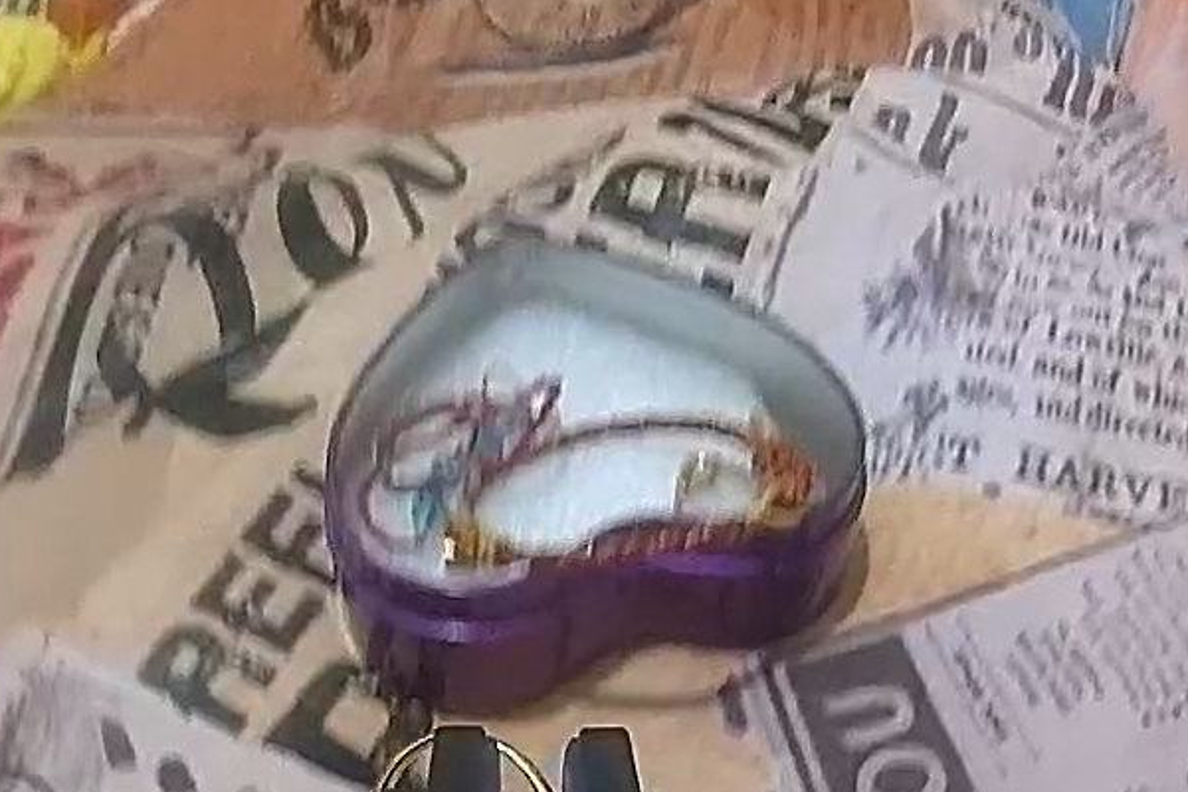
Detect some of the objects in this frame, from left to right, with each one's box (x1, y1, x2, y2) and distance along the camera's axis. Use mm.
- purple heart-shaped tin: [327, 236, 865, 717], 230 mm
- beaded bracelet: [360, 376, 818, 570], 229 mm

